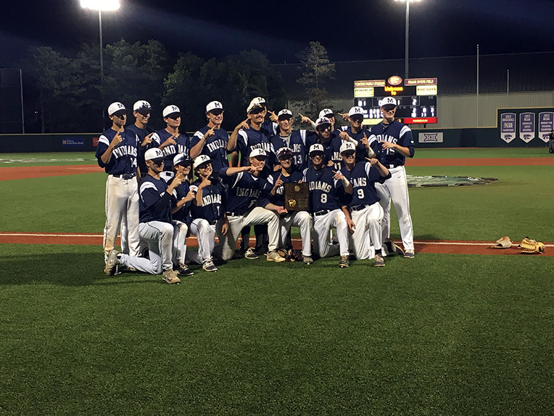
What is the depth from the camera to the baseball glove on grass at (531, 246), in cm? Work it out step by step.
Edges: (518, 245), (545, 247)
Real size parallel to the image plane ≈ 35.5 cm
Size in pixels = √((545 − 518)² + (247 − 245)²) = 27 px
Focal length ≈ 620 px
Distance from the camera = focal length × real size ÷ size in pixels = 620 × 35.5 ÷ 27 = 815.2 cm
